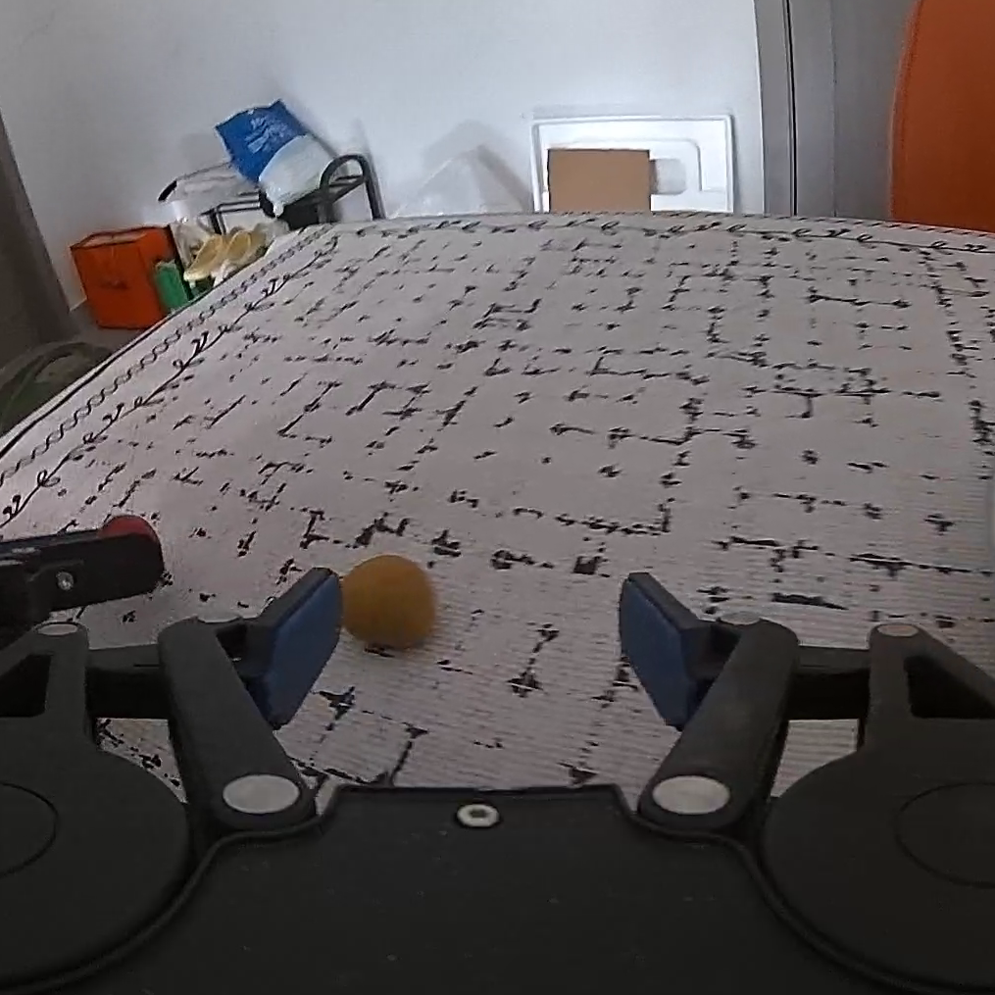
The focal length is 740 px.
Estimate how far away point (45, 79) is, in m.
2.071
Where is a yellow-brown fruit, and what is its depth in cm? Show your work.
Pixel: (388, 595)
Endpoints: (388, 555), (388, 647)
Apparent span = 647 - 555 = 92 px
Actual span ≈ 2.6 cm
Distance = focal length × actual span / apparent span = 740 × 2.6 / 92 = 20.9 cm
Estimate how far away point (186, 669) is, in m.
0.078
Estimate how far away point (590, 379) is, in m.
0.286
